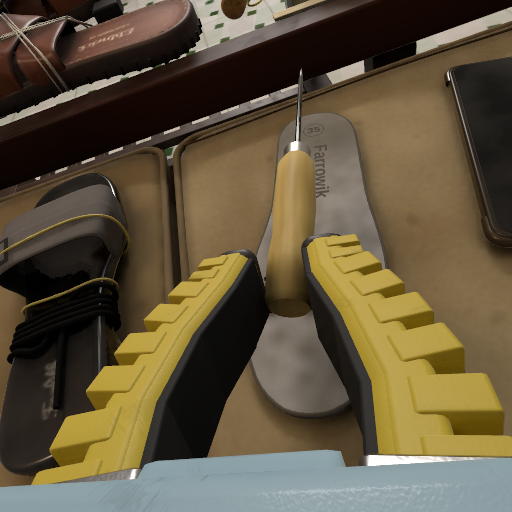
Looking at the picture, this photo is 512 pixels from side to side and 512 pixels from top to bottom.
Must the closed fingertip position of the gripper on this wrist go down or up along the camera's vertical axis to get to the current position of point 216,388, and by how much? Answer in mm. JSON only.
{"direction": "down", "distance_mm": 28}

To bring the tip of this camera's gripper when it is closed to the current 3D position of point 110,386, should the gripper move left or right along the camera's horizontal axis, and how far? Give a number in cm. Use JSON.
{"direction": "left", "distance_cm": 4.4}

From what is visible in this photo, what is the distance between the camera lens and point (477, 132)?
0.231 m

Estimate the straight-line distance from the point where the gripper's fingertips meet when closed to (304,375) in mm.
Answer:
63

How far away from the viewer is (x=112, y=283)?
23.6cm

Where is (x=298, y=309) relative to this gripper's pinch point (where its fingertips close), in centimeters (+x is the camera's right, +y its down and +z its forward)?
(0.6, 1.1, 0.2)

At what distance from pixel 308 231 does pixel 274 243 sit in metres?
0.015

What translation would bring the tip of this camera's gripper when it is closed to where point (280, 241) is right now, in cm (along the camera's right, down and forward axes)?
(-0.1, -1.5, 1.0)

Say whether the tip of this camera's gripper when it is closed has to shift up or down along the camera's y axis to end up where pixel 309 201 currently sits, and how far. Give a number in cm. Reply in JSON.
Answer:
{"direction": "up", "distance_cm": 3.3}

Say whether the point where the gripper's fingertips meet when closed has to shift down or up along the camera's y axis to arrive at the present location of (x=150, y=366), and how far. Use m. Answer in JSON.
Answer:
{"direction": "down", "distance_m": 0.017}

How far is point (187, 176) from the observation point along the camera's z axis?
0.992 ft

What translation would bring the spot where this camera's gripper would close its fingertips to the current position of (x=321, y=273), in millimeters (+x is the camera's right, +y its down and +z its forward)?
(9, -5, -29)

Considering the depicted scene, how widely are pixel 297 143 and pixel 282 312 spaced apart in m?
0.088

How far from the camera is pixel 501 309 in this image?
0.179 m

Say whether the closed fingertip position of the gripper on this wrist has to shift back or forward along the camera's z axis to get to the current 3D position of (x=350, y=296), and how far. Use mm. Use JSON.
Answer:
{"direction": "back", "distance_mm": 44}

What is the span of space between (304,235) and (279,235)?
0.40 inches

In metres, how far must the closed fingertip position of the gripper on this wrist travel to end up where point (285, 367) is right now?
0.064

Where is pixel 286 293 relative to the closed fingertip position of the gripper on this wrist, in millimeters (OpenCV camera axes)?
(1, 4, -4)

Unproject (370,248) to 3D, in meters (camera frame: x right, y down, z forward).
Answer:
(0.064, -0.004, 0.210)

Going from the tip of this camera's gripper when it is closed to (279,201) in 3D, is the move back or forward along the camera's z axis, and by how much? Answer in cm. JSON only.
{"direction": "forward", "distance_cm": 2.4}
